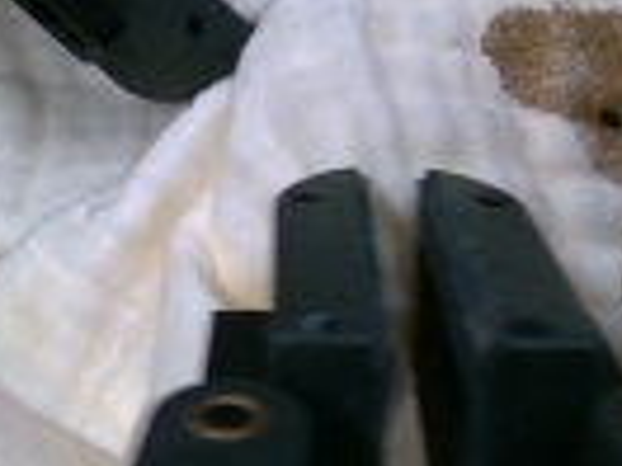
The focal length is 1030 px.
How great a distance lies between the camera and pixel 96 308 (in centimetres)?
10.9

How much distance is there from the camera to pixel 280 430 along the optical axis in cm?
6.6

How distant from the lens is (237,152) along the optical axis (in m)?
0.100

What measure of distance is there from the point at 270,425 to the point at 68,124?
0.109m

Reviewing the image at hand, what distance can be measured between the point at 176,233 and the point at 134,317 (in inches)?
0.44

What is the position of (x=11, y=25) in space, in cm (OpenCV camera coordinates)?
(-5.3, -3.7, 17.7)

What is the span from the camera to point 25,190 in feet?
0.520

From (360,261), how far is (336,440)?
0.050 ft

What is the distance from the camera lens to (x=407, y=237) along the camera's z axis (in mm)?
96

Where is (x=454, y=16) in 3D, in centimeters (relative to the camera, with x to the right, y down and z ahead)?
(1.4, -2.1, 10.0)

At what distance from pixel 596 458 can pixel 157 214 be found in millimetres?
55

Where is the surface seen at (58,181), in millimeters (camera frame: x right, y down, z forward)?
(-40, -8, 159)

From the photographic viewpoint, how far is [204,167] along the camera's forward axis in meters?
0.107

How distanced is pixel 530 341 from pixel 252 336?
0.023 meters

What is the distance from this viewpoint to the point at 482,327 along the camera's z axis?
7.3cm

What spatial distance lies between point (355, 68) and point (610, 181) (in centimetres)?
2.6

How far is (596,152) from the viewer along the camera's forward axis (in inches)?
3.82

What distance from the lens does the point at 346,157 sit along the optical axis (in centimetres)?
9.7
